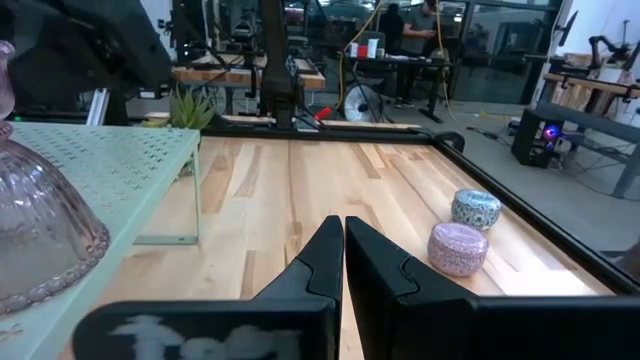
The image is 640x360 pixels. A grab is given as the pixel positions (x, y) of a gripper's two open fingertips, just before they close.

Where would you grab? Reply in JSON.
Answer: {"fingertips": [[418, 244], [492, 270]]}

